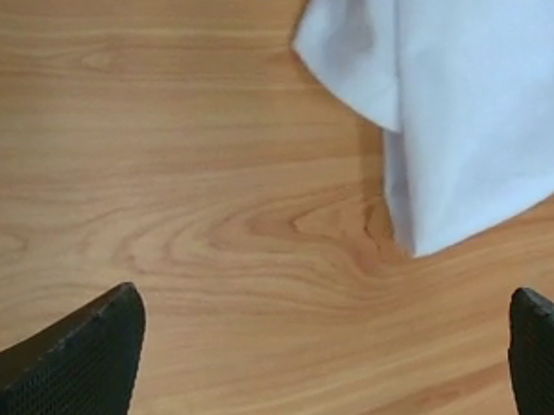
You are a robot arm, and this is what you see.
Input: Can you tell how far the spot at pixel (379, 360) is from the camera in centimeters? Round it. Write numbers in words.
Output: thirty-five centimetres
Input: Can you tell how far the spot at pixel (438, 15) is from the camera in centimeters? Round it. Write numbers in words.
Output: twenty-eight centimetres
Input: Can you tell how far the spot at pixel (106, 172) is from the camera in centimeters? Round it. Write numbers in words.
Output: twenty-six centimetres
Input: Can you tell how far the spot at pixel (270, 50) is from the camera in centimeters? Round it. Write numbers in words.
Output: twenty-eight centimetres
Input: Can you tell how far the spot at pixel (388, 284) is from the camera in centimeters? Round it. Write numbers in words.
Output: thirty-four centimetres
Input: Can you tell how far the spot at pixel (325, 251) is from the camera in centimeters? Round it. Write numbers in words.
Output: thirty-two centimetres
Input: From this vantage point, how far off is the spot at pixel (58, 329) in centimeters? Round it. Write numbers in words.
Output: twelve centimetres
